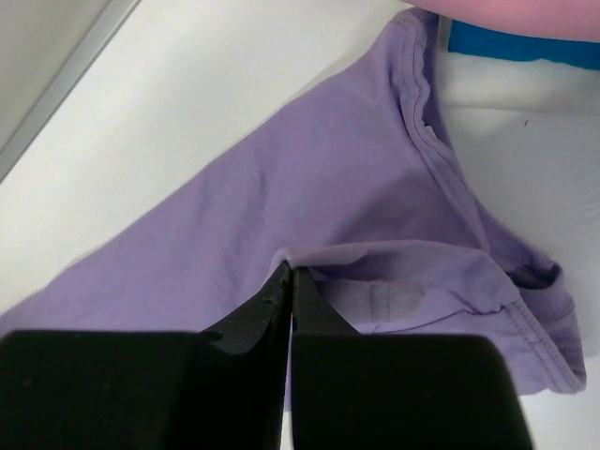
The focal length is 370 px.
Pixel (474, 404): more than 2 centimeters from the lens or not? yes
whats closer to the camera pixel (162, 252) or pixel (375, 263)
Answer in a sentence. Pixel (375, 263) is nearer the lens.
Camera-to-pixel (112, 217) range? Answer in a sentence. It's roughly 34.6 centimeters from the lens.
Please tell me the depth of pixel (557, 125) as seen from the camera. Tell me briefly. Looks like 18.9 centimeters.
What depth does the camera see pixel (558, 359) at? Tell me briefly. 18.5 centimeters, roughly.
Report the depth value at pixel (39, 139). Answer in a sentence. The camera is 37.4 centimeters from pixel (39, 139).
